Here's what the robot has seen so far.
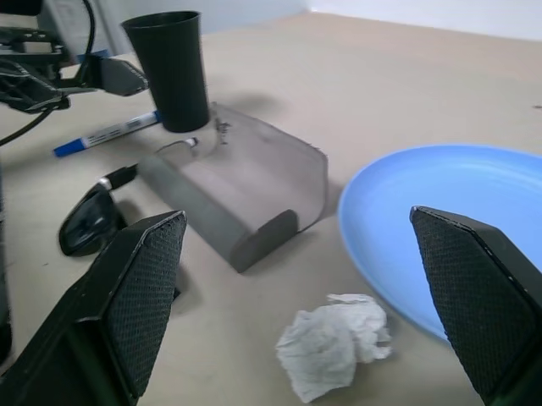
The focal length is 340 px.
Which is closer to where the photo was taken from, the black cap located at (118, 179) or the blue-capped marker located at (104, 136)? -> the black cap
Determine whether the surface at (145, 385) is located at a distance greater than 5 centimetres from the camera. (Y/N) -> Y
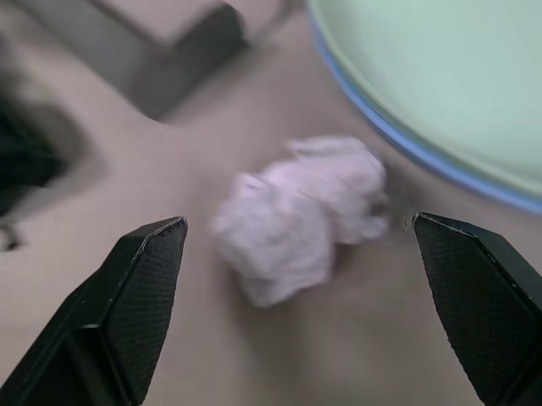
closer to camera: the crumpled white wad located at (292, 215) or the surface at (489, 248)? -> the surface at (489, 248)
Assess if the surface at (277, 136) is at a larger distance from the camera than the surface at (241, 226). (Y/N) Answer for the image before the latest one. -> Y
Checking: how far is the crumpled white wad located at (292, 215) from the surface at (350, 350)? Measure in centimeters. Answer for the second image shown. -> 4.3 centimetres
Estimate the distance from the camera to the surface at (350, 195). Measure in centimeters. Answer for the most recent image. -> 10.0 centimetres
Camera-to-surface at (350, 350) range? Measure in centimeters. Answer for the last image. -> 9.7 centimetres
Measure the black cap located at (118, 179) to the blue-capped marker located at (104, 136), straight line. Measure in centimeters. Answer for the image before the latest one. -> 12.5 centimetres
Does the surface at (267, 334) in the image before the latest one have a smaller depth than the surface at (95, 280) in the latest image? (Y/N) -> N
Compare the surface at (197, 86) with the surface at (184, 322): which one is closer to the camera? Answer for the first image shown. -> the surface at (184, 322)
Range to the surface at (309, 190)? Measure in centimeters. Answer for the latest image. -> 10.0 centimetres
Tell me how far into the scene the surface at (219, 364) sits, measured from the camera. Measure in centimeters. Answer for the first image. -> 17.6 centimetres
